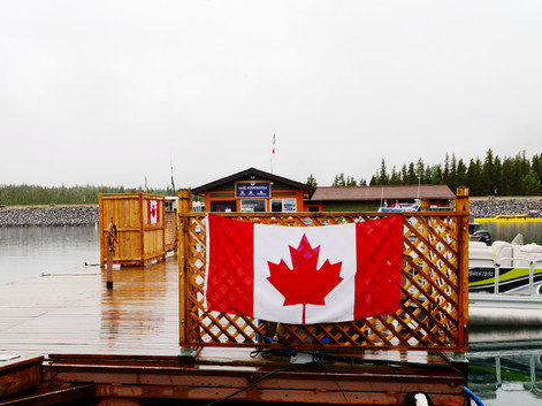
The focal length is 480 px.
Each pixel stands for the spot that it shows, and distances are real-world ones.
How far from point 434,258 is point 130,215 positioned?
28.2 ft

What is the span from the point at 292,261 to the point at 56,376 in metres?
2.81

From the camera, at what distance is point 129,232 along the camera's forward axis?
40.3ft

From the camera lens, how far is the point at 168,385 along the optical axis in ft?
16.0

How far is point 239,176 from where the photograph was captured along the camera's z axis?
2079cm

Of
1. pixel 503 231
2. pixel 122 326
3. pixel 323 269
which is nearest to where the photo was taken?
pixel 323 269

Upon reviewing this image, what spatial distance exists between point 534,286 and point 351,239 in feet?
32.4

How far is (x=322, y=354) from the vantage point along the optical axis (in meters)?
5.01

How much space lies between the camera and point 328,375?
4824mm

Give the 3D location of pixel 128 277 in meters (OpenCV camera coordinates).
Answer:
(-3.30, 1.73, 10.69)

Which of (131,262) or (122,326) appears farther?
(131,262)

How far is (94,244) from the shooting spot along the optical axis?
154 feet

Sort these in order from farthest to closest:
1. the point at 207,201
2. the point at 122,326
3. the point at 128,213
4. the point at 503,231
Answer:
1. the point at 503,231
2. the point at 207,201
3. the point at 128,213
4. the point at 122,326

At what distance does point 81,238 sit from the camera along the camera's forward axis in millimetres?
57112

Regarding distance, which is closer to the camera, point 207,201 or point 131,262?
point 131,262

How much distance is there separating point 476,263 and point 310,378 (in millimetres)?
9079

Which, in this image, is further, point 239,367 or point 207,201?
point 207,201

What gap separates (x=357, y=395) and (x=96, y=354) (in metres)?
2.77

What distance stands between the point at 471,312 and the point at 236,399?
29.4 feet

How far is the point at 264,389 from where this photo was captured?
15.9 feet

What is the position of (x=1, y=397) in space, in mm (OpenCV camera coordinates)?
(-2651, 1918, 4444)

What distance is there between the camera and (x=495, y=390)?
8732 mm

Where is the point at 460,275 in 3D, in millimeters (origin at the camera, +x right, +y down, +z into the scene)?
(1822, 706, 4748)
